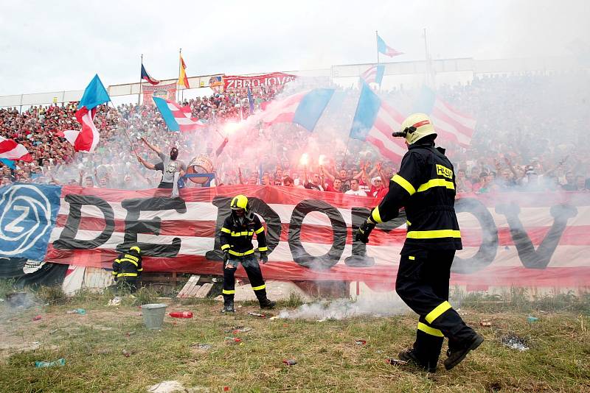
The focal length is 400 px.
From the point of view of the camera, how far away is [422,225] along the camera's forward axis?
3.39m

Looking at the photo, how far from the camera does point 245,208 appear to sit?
6.37 metres

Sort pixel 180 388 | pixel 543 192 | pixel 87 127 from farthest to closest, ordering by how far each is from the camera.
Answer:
1. pixel 87 127
2. pixel 543 192
3. pixel 180 388

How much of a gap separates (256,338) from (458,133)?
7.75 m

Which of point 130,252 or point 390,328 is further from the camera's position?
point 130,252

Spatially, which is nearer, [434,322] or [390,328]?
[434,322]

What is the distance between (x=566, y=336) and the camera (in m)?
4.16

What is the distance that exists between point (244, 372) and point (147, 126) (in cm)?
2066

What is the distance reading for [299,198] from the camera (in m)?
7.35

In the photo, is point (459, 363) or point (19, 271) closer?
point (459, 363)

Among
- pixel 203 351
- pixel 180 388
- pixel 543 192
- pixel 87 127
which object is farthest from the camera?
pixel 87 127

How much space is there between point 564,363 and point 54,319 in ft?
20.4

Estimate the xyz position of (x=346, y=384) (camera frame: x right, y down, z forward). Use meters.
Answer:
(0.40, 1.46, 3.08)

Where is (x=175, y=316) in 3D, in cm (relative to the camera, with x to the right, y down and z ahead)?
(-174, 176, 580)

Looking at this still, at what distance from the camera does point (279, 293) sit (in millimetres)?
6871

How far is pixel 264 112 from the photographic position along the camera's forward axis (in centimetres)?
1157

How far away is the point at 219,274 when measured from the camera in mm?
7336

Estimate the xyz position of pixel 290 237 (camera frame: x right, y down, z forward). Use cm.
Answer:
(-9, 74, 719)

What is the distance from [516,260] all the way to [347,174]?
4324 millimetres

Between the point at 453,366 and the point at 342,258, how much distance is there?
3.62 metres

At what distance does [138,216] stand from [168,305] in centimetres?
209

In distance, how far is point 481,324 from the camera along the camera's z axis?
189 inches

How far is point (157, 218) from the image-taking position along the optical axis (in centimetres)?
784
